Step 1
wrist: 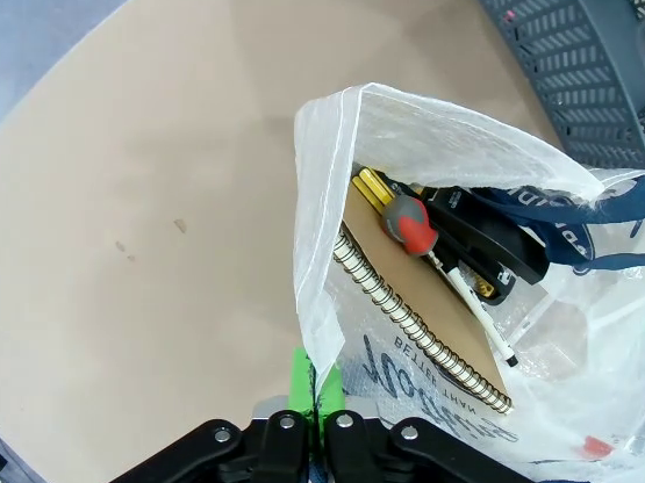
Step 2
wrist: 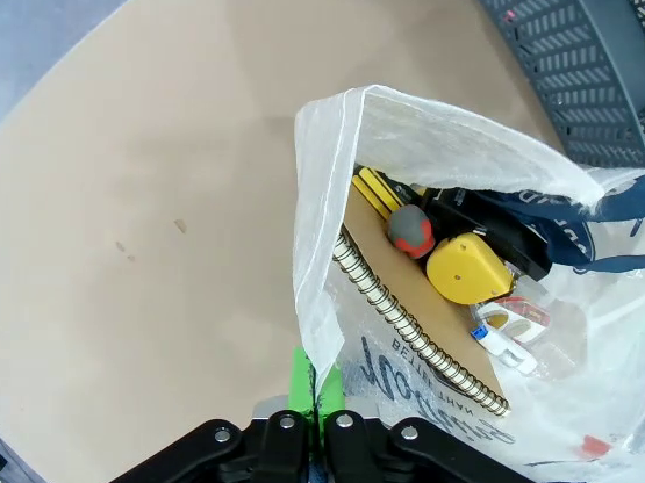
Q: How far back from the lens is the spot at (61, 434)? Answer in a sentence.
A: I'd say 0.373 m.
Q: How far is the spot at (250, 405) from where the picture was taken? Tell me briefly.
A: Depth: 0.387 m.
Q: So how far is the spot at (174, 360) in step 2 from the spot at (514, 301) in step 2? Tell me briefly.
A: Somewhere around 0.306 m.
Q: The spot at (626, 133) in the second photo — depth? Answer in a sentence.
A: That's 0.252 m.
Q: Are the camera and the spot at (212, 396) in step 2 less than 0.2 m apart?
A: No
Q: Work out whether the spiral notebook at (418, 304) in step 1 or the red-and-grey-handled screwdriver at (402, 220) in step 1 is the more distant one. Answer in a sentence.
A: I think the red-and-grey-handled screwdriver.
